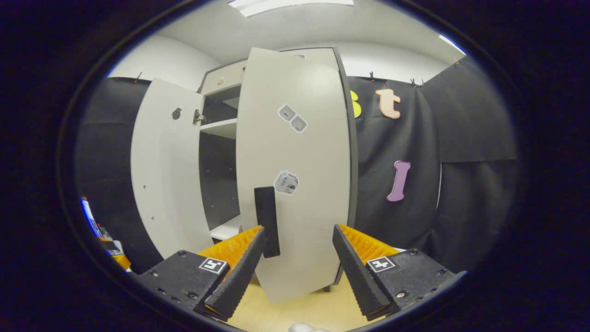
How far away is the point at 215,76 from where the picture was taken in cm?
39.0

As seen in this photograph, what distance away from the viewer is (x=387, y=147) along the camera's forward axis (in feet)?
2.71

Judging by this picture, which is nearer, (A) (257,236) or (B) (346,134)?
(A) (257,236)

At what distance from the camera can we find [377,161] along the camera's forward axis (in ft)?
2.80

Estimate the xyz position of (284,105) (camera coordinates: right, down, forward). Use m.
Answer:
(-0.024, -0.155, 0.289)

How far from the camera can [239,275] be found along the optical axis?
66 millimetres

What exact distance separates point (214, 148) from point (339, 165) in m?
0.48

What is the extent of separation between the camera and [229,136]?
0.59 m

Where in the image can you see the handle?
[267, 221]

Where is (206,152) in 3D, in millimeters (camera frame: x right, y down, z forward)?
(-334, -70, 481)

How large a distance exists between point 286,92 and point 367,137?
767mm

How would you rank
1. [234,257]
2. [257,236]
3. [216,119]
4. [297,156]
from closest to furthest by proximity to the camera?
[234,257], [257,236], [297,156], [216,119]

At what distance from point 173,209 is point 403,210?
3.975 ft

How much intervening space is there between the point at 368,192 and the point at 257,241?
912mm

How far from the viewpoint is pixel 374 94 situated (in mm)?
841

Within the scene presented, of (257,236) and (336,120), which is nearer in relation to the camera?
(257,236)

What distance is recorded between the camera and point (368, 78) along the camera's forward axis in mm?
838

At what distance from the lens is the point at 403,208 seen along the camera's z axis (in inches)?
30.67
